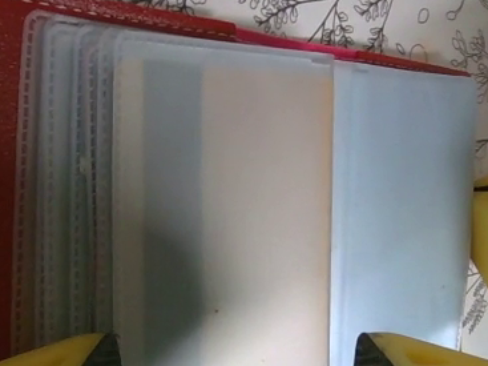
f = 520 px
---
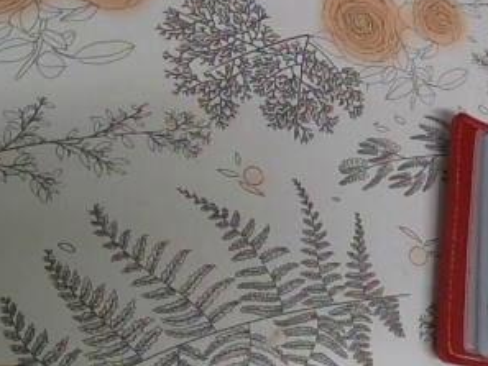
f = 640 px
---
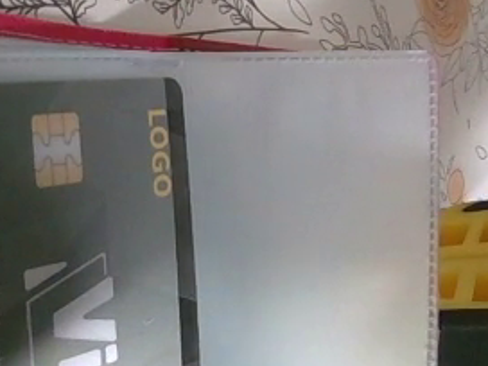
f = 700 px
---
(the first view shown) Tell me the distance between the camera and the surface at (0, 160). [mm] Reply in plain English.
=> The camera is 84mm from the surface at (0, 160).
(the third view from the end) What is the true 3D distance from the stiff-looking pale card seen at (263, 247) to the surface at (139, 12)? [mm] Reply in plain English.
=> It comes to 55mm.
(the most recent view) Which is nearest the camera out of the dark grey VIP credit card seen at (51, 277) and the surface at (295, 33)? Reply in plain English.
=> The dark grey VIP credit card seen at (51, 277) is nearer the lens.
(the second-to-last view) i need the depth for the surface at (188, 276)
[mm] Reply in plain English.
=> Its depth is about 220mm.
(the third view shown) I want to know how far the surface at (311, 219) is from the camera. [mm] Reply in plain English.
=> Maybe 123mm.
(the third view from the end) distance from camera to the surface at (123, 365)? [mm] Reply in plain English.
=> About 96mm from the camera.
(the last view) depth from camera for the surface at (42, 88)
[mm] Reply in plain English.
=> 101mm from the camera.
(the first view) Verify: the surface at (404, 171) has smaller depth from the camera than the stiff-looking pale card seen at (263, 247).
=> no
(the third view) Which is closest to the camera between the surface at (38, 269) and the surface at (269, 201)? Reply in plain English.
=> The surface at (38, 269) is in front.
